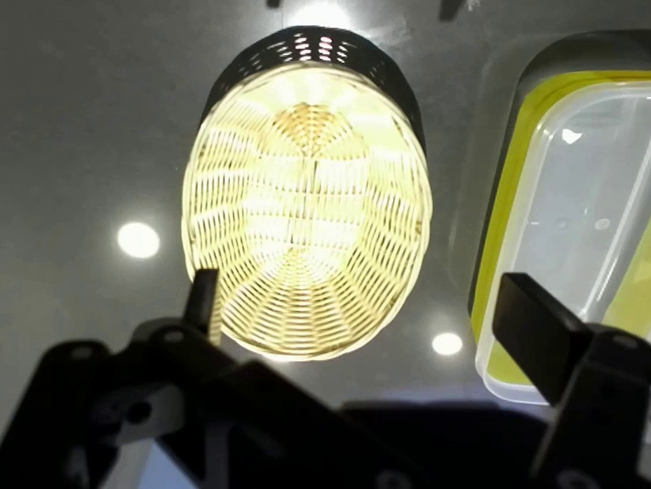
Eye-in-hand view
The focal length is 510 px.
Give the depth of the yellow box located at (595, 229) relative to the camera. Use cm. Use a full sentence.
The distance between the lens and the yellow box located at (595, 229) is 37.2 centimetres.
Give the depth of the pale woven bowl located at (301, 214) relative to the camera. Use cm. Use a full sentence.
The distance between the lens and the pale woven bowl located at (301, 214) is 39.6 centimetres.
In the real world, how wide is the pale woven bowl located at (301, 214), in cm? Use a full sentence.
Edge to edge, the pale woven bowl located at (301, 214) spans 16.2 centimetres.
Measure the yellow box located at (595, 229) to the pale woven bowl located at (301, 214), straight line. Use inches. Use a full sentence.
A string stretched from the yellow box located at (595, 229) to the pale woven bowl located at (301, 214) would measure 8.4 inches.
